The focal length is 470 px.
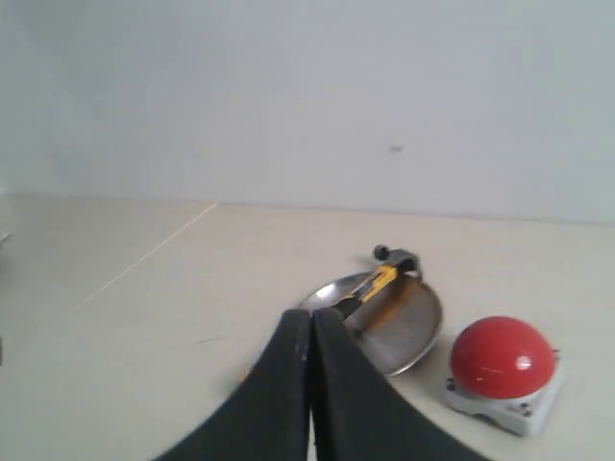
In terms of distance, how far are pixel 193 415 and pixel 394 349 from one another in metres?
0.248

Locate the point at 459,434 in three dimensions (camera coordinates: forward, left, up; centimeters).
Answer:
(43.6, -14.0, -20.3)

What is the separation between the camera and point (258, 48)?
782 millimetres

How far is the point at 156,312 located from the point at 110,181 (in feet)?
2.160

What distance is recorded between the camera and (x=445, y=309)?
58.1 cm

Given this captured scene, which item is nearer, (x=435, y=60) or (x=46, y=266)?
(x=435, y=60)

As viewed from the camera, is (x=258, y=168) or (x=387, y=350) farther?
(x=258, y=168)

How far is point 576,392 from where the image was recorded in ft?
1.433

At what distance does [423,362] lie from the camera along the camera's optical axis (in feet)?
1.709

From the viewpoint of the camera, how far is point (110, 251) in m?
1.058

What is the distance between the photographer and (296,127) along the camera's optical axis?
2.725 ft

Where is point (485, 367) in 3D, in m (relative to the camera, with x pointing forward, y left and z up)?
(0.420, -0.158, -0.136)

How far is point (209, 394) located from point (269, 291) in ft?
0.630

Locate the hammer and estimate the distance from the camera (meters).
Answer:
(377, 279), 0.616 meters

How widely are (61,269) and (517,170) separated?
37.16 inches

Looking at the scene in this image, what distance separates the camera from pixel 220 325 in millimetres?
699

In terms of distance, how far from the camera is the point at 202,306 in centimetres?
75.7

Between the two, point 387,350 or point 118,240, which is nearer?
point 387,350
